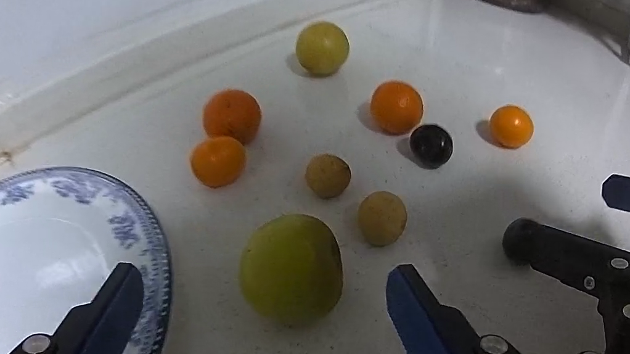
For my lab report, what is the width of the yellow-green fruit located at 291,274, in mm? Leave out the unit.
43
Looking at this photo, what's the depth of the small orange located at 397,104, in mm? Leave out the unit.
253
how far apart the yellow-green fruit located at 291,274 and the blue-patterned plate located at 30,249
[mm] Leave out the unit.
171
